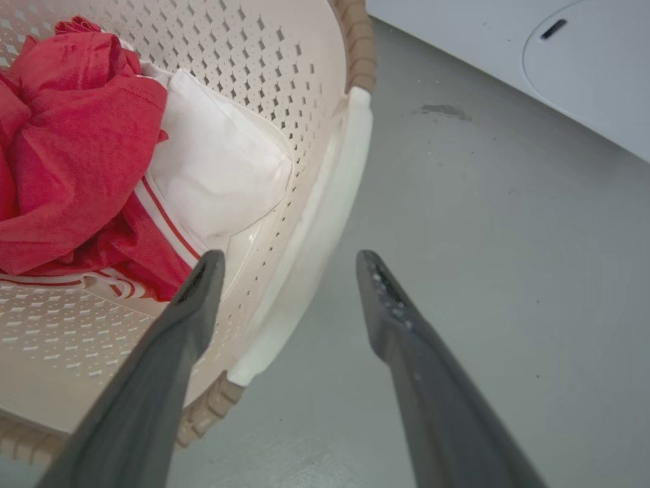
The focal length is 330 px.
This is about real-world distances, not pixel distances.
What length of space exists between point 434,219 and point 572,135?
5.98 inches

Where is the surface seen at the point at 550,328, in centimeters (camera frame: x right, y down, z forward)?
(19.0, 7.2, 30.7)

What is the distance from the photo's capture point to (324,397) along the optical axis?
280mm

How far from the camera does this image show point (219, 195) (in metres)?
0.277

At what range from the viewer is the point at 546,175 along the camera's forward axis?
32.1 centimetres

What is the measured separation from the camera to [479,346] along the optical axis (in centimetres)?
29.9

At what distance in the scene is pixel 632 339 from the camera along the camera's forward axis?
313 mm

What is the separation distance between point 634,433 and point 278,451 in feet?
0.995

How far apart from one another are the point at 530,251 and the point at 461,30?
0.190 meters

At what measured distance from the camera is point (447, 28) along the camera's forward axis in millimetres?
257

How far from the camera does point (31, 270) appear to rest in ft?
0.693

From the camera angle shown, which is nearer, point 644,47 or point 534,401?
point 644,47

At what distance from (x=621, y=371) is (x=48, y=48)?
527 mm

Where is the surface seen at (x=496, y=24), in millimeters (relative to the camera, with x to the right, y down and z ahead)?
(115, -149, 236)

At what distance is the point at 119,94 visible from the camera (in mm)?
222

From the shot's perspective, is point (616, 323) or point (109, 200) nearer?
point (109, 200)
